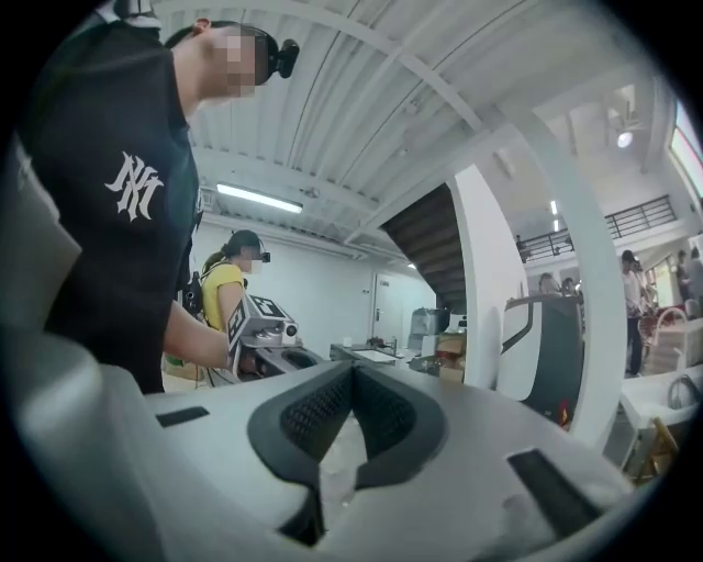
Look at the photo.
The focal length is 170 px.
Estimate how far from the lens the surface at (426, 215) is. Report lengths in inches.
85.7 in

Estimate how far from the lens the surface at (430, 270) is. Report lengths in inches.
113.0 in

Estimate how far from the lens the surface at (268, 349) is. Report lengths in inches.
7.4 in

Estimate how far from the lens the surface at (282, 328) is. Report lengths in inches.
9.1 in

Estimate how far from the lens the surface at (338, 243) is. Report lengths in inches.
140.4 in

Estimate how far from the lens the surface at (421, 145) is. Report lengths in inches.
53.6 in

